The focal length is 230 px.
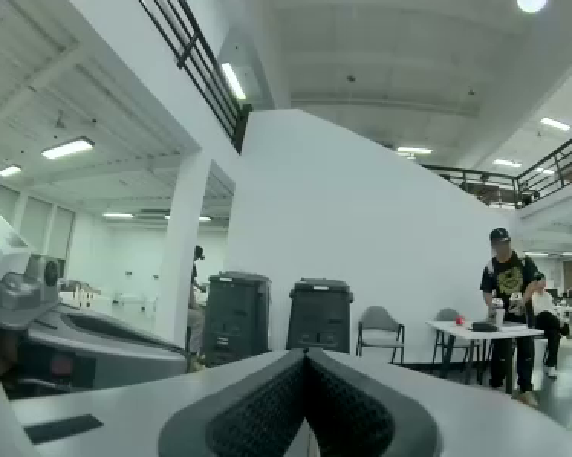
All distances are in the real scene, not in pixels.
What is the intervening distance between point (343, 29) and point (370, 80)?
59.38 inches

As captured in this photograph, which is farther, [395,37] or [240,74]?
[240,74]

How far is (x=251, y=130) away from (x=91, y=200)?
472.0 centimetres

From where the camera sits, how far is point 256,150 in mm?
3322

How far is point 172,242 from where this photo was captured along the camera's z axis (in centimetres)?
218.3

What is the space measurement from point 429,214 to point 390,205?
52.8 centimetres

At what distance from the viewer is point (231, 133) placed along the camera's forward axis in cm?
360.3

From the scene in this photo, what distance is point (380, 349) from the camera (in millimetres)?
2348

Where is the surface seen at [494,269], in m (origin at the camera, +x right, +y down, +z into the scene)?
(1.839, 0.355, 1.573)

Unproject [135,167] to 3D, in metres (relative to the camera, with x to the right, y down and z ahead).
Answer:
(-2.293, -0.935, 3.182)

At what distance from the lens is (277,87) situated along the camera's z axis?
15.831ft

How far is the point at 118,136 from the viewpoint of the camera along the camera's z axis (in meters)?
2.65

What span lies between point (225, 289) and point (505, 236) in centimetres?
253.5

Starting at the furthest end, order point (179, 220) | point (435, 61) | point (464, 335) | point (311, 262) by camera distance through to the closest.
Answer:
point (435, 61), point (311, 262), point (179, 220), point (464, 335)

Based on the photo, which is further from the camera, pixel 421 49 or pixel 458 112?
pixel 458 112

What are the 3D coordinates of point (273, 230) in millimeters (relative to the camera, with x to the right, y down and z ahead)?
(-168, 19, 2972)

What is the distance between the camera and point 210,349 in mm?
2031

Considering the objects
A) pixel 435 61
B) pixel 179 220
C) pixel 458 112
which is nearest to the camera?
pixel 179 220

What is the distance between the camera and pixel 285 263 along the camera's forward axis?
2.83 m

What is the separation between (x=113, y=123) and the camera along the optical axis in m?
2.37

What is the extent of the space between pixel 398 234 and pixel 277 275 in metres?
1.59

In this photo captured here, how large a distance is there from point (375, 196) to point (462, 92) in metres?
4.77

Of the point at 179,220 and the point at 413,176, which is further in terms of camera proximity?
the point at 413,176
